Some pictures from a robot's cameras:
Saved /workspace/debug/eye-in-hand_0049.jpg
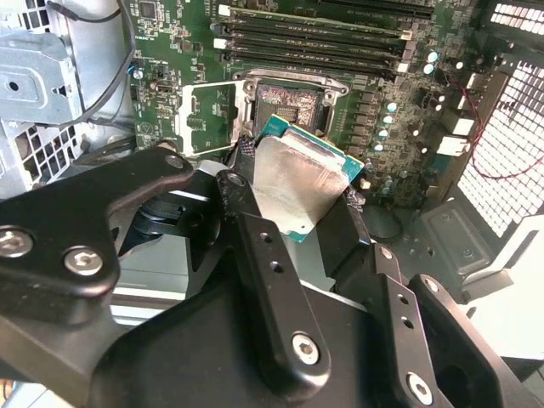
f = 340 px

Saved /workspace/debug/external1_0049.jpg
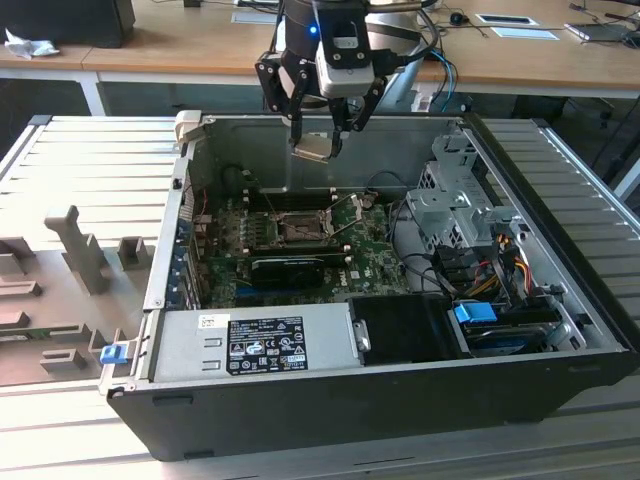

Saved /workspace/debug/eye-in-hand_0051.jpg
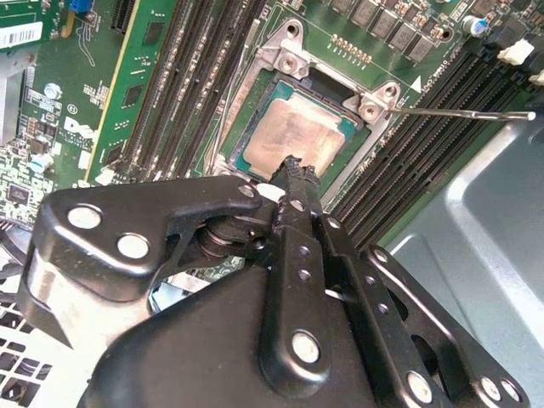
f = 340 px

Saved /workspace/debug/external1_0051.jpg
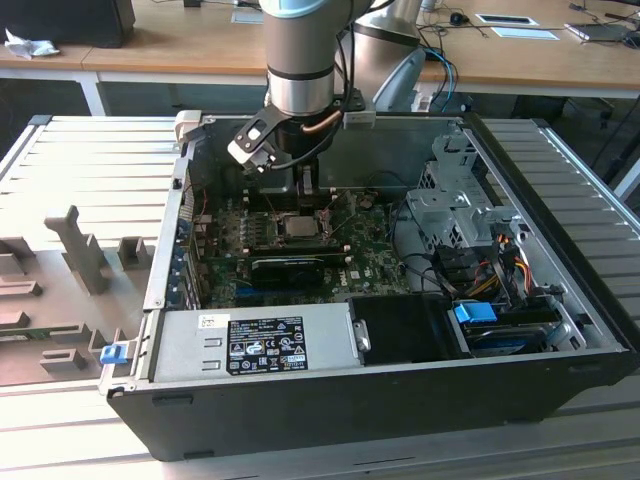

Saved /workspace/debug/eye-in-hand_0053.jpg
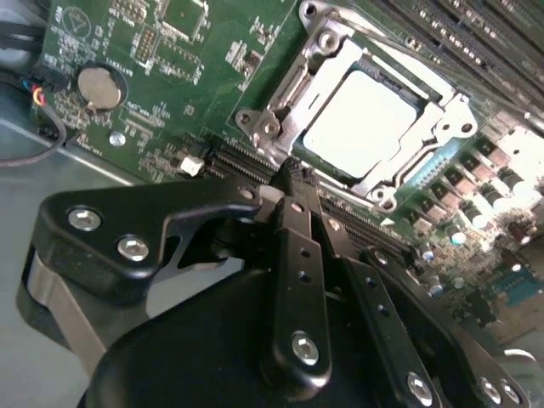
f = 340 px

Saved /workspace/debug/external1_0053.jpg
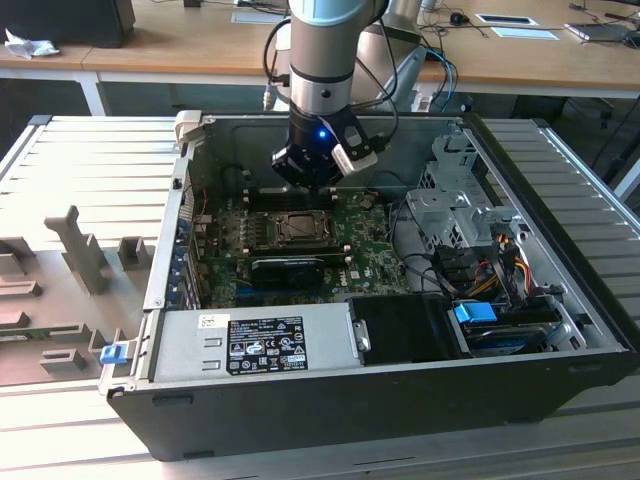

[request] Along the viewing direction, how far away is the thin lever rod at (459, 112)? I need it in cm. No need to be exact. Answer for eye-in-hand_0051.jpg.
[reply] Approx. 12 cm.
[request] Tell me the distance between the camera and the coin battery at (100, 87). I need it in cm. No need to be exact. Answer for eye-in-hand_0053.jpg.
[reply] Approx. 16 cm.
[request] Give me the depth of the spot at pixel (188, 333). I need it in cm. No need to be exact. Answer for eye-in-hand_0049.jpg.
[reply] Approx. 6 cm.
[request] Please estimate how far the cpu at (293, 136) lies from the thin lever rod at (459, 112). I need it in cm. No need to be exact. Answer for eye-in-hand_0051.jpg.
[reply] Approx. 8 cm.
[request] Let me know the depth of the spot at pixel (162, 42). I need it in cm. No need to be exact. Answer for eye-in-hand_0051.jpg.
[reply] Approx. 15 cm.
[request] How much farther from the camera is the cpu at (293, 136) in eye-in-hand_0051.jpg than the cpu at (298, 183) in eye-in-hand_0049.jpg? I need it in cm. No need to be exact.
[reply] 3 cm.
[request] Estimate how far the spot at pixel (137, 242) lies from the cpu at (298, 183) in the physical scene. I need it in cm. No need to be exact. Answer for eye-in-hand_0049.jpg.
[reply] Approx. 7 cm.
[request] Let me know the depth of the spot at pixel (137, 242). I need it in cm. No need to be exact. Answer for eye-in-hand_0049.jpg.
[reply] Approx. 10 cm.
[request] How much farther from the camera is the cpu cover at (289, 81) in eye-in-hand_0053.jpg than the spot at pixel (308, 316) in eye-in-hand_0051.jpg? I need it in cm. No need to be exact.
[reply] 8 cm.
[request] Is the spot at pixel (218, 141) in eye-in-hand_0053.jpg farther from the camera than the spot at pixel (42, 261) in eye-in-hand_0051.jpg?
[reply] Yep.
